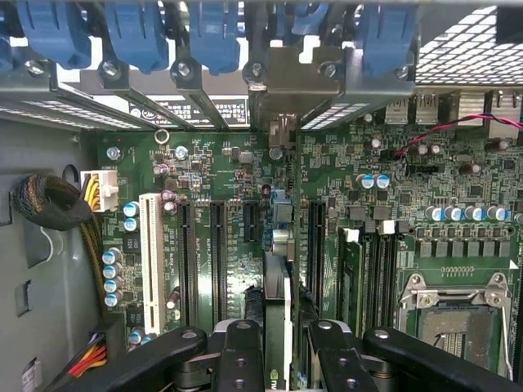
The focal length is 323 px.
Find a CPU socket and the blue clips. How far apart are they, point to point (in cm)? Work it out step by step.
CPU socket: pixel (454, 311), depth ≈ 21.2 cm
Blue clips: pixel (215, 33), depth ≈ 7.4 cm
Gap in the image plane ≈ 18.0 cm
Depth gap = 21.2 - 7.4 = 13.8 cm
Distance = √(gap in the image plane² + depth gap²) = √(18.0² + 13.8²) = 22.7 cm
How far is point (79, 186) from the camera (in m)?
0.189
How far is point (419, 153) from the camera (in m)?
0.192
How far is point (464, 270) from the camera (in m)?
0.210
